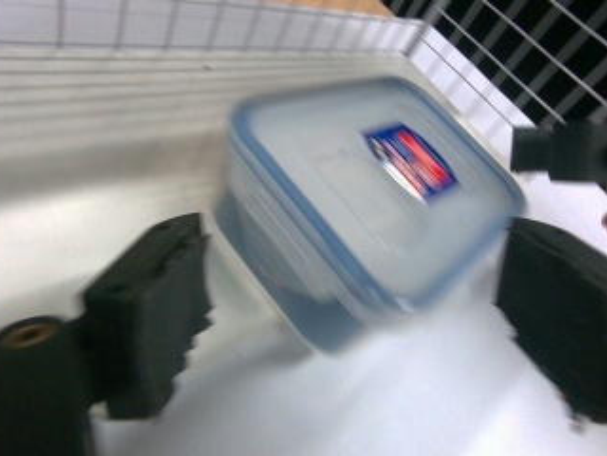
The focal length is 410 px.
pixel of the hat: Hat not visible
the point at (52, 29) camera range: 190 mm
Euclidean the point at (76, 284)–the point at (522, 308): 129 mm
